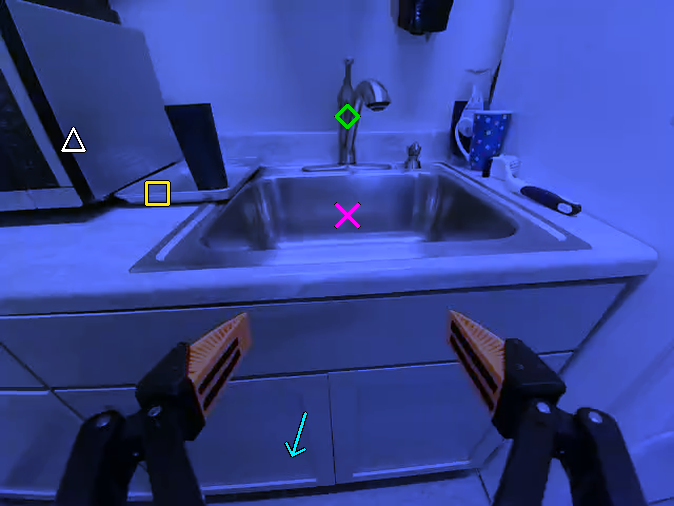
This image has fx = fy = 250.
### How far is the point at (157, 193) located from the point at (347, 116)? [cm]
46.7 cm

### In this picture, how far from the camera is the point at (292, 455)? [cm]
53.0 cm

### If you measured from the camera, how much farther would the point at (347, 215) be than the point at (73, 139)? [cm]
35.1 cm

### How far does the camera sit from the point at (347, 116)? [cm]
63.6 cm

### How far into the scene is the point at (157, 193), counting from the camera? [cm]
49.5 cm

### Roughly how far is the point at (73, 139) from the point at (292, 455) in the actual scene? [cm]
70.7 cm

